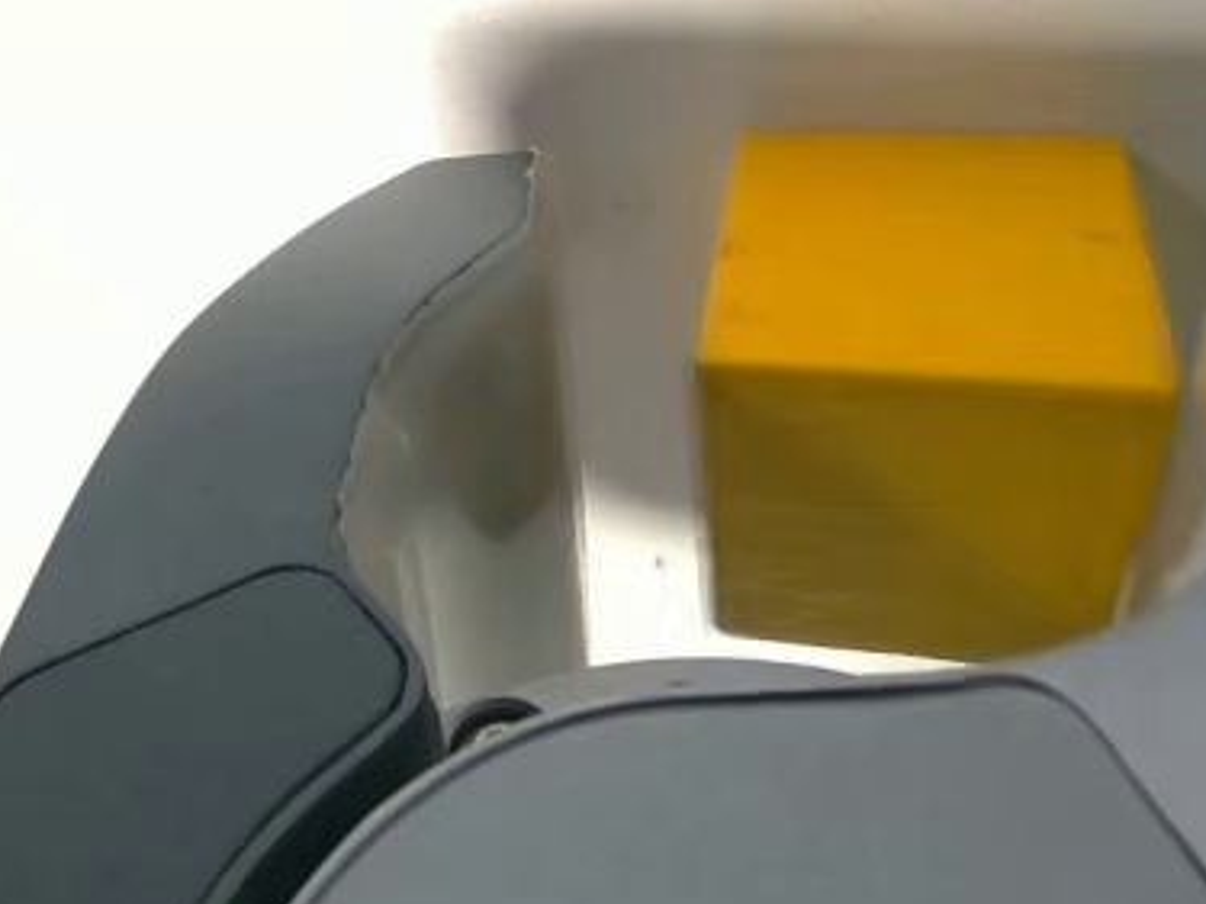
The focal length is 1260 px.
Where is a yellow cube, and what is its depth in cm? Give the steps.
Position in the image: (934, 361)
Edge pixels: (702, 397), (1175, 397)
Apparent size = 1175 - 702 = 473 px
Actual size: about 3.7 cm
Depth = focal length * actual size / apparent size = 1260 * 3.7 / 473 = 9.9 cm
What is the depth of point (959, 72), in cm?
13.0
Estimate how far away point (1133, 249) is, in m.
0.112
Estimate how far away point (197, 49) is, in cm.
15.1
